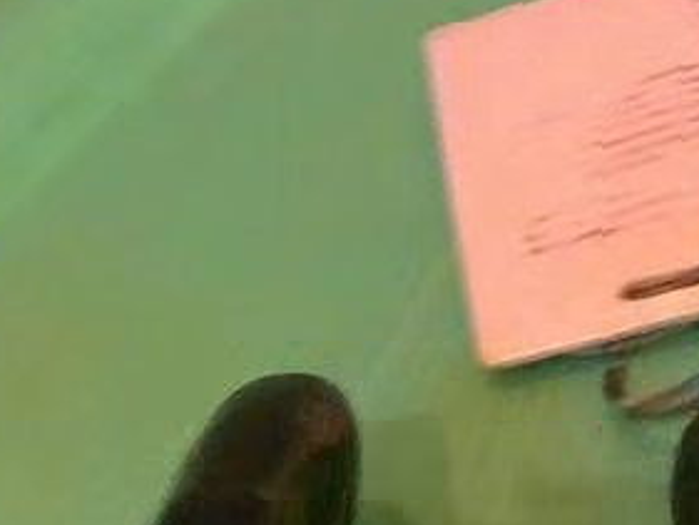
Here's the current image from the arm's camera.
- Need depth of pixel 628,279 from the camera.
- 12.4 cm
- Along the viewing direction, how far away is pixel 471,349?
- 13.7 cm
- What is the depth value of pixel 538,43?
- 16.6 cm
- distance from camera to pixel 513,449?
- 12.3 cm
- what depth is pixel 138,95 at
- 22.1 cm
